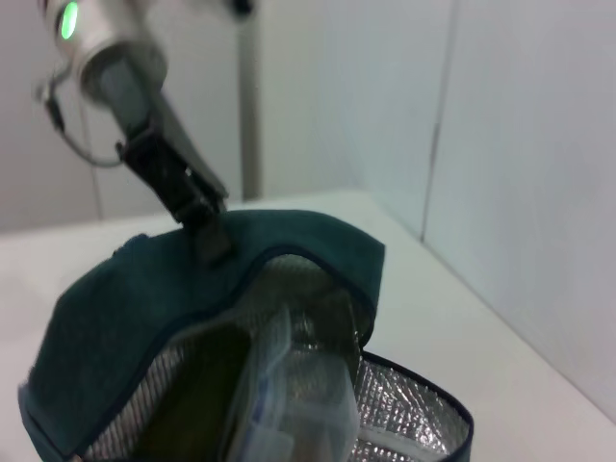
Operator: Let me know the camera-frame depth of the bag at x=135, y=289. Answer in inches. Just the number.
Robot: 11.3
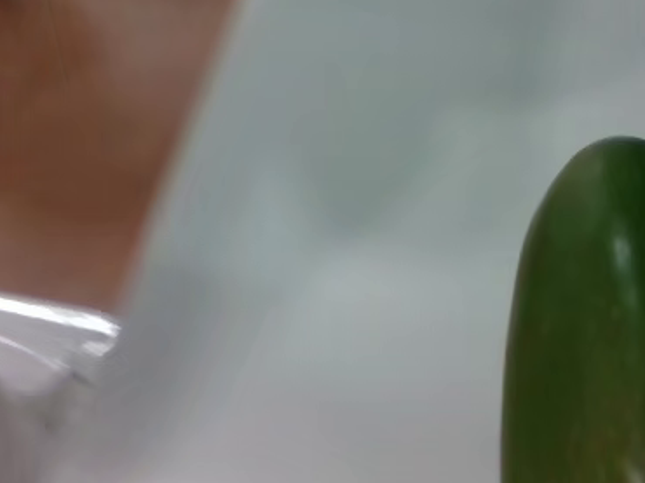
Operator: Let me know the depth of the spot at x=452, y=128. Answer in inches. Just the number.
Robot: 12.7
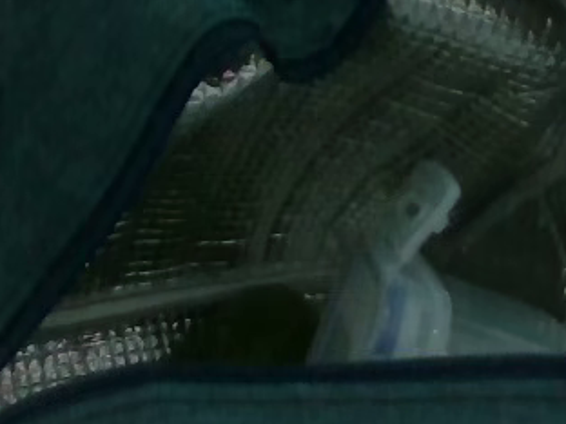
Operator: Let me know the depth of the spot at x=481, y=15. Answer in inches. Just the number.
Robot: 10.7
